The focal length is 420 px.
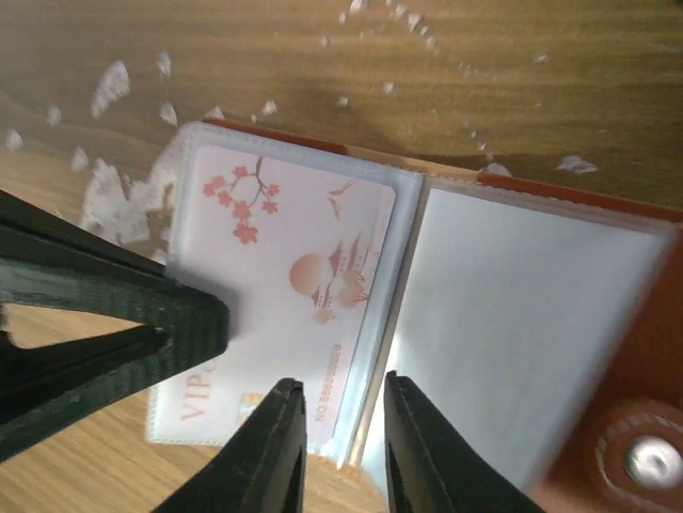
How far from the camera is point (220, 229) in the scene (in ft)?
0.36

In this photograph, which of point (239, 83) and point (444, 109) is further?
point (239, 83)

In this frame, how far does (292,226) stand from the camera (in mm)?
113

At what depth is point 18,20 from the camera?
198 mm

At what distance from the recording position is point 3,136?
209 mm

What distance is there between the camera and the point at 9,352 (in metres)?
0.12

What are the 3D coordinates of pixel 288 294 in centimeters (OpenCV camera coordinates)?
(-1.5, 1.0, 11.8)

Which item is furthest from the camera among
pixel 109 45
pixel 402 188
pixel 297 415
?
pixel 109 45

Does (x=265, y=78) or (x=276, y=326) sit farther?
(x=265, y=78)

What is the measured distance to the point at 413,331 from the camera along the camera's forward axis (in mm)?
108

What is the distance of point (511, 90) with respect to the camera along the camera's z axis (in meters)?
0.11

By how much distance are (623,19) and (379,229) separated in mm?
78

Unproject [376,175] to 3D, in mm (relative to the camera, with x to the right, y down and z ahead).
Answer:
(9, -21, 109)

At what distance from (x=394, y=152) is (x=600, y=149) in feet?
0.18

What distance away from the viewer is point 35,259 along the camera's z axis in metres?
0.09

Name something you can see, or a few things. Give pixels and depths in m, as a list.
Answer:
- pink card (294, 283): 0.118 m

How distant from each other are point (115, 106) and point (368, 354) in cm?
14.8

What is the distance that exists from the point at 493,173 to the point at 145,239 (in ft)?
0.45
